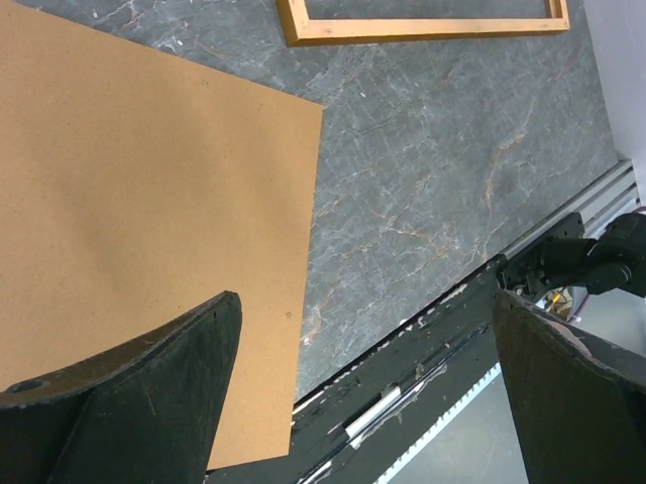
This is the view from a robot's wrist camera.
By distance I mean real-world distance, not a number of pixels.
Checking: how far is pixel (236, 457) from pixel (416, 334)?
20.6 centimetres
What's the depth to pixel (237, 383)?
35.0 centimetres
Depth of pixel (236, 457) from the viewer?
34.9 centimetres
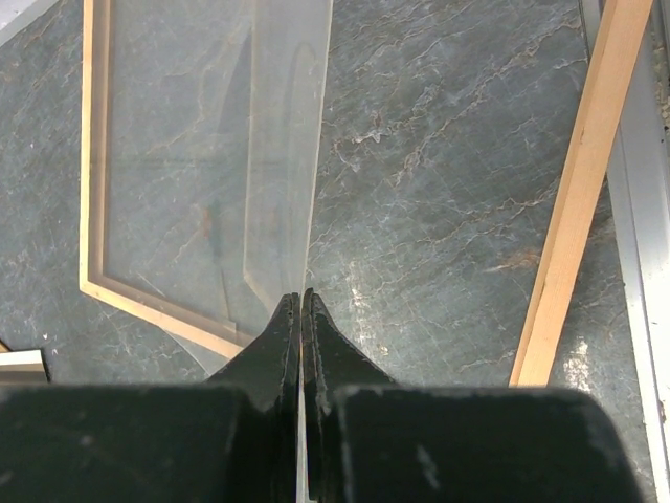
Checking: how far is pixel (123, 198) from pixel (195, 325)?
15.1 centimetres
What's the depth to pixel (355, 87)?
31.3 centimetres
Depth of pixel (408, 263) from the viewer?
31.1 centimetres
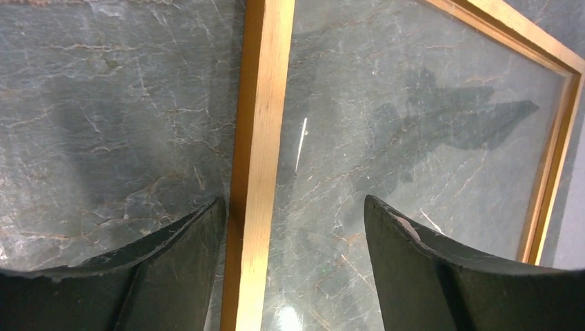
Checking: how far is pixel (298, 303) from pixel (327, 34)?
16.8 centimetres
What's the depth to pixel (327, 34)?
16.9 centimetres
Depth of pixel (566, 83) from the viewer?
37.6 centimetres
